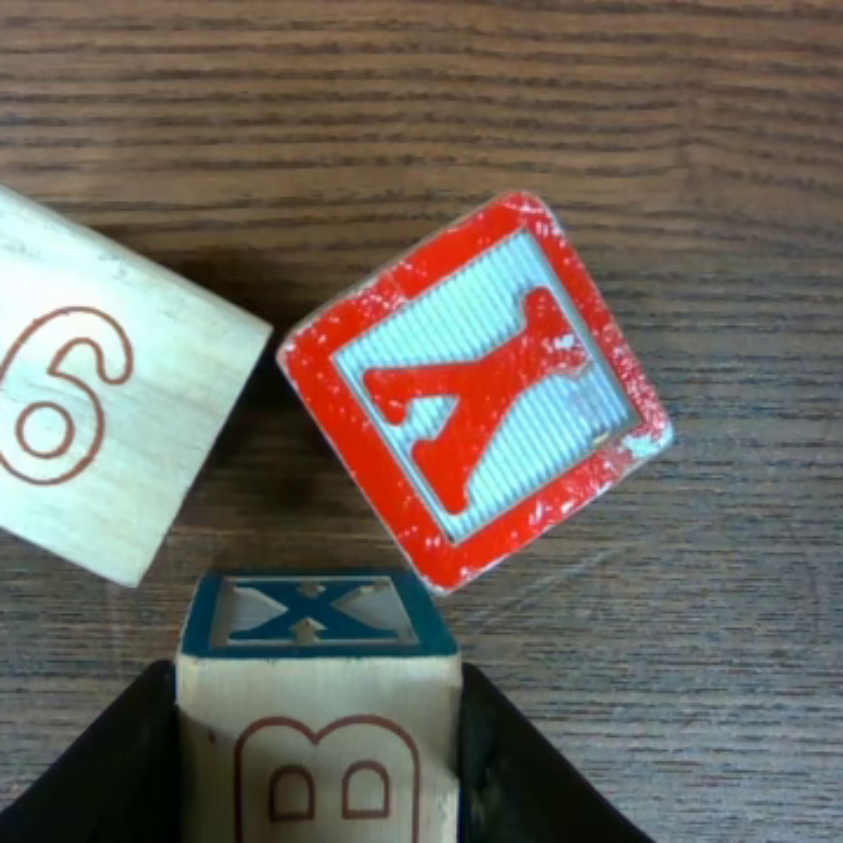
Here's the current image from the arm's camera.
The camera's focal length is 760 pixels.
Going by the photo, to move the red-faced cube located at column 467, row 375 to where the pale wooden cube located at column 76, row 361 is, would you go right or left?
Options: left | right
left
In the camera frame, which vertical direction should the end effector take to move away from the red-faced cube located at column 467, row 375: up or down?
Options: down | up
down
